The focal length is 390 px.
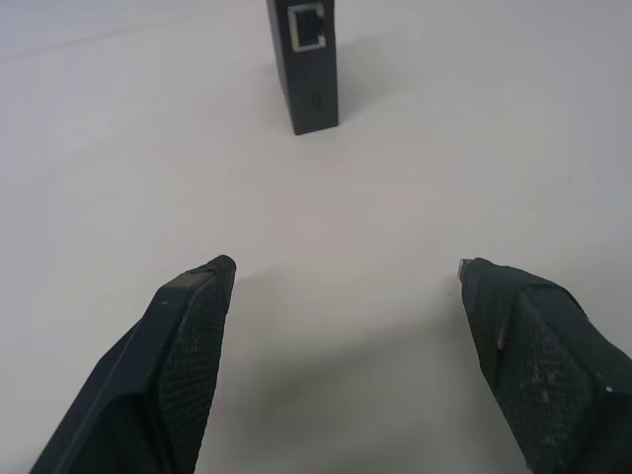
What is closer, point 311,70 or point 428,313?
point 428,313

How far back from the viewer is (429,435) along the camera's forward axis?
0.08 metres

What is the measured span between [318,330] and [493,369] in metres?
0.04

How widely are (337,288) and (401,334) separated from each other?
0.02m

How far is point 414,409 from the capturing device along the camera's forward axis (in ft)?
0.28

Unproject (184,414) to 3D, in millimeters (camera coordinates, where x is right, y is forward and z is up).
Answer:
(-23, 66, -30)

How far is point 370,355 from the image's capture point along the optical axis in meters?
0.10

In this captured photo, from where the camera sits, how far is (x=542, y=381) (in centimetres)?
6.4

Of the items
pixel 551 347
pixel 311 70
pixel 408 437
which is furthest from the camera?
pixel 311 70

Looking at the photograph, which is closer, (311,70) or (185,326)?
(185,326)

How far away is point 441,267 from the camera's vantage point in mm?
110

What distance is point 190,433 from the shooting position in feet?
0.22

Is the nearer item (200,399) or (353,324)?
(200,399)

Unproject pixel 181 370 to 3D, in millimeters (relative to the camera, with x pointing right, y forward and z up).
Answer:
(-23, 66, -22)

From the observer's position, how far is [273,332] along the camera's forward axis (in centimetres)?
10.1

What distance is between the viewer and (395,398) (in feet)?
0.29

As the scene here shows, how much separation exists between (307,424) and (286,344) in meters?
0.02

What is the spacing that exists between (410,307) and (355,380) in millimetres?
24

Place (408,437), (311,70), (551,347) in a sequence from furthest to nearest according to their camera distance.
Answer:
1. (311,70)
2. (408,437)
3. (551,347)

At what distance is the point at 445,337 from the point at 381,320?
0.02 m

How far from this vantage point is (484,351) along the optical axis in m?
0.09

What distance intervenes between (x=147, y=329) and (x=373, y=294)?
61 millimetres

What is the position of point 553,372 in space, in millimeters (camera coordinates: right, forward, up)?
(38, 61, -21)
